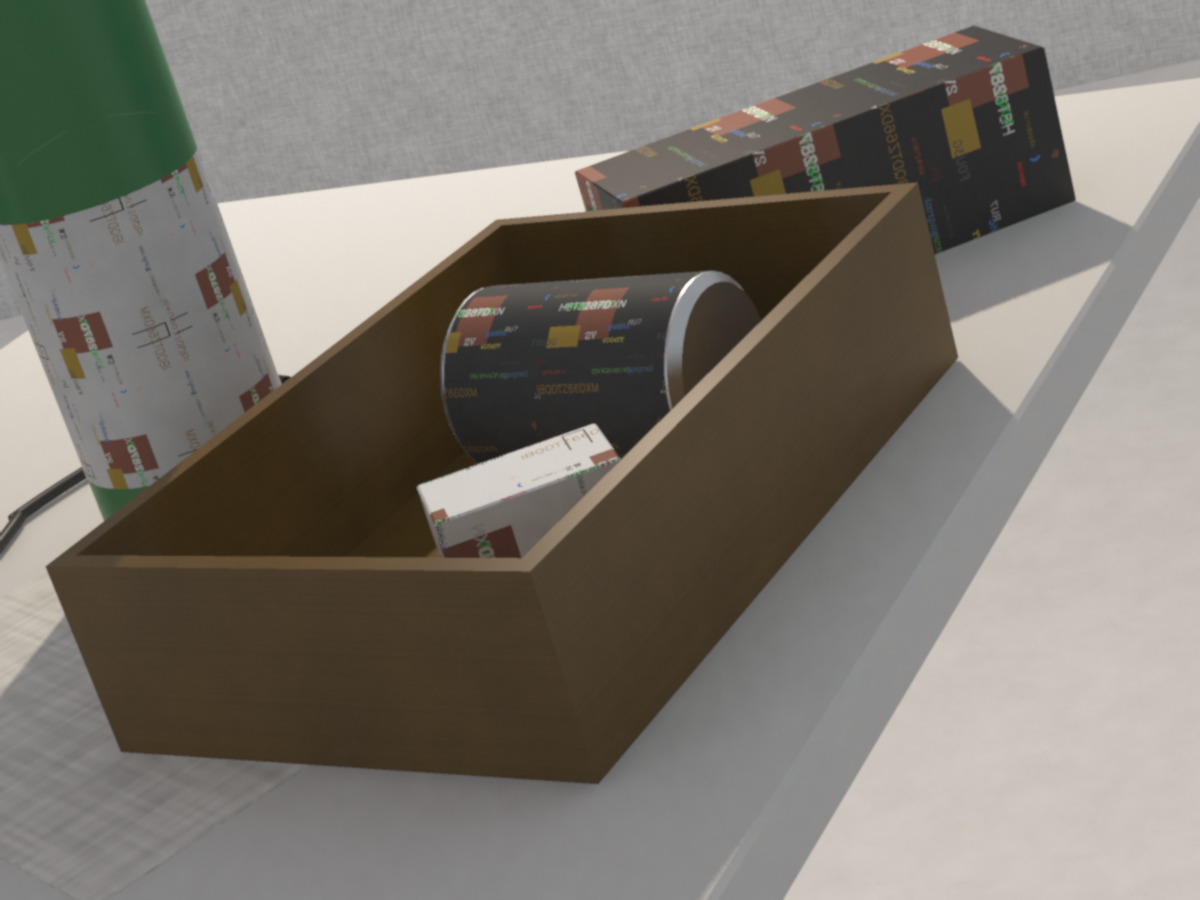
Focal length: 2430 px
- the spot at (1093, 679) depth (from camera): 250.2 centimeters
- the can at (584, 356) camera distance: 90.2 centimeters
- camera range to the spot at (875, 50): 436.7 centimeters
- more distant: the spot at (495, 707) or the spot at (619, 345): the spot at (619, 345)
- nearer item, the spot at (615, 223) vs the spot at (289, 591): the spot at (289, 591)
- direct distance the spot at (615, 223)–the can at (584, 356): 12.0 centimeters
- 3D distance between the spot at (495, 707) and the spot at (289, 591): 7.7 centimeters
